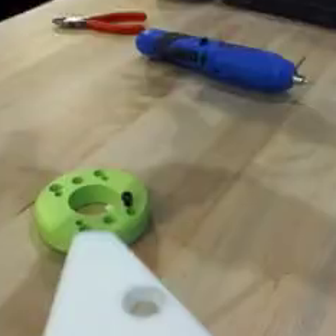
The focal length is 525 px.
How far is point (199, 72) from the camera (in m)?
0.646
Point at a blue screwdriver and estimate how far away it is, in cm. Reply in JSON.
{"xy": [214, 58], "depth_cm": 60.8}
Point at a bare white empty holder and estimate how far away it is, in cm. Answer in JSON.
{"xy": [117, 332], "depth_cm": 12.3}
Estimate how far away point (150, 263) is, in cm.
38.6
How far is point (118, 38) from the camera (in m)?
0.727
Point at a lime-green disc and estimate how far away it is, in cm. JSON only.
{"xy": [94, 204], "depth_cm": 43.1}
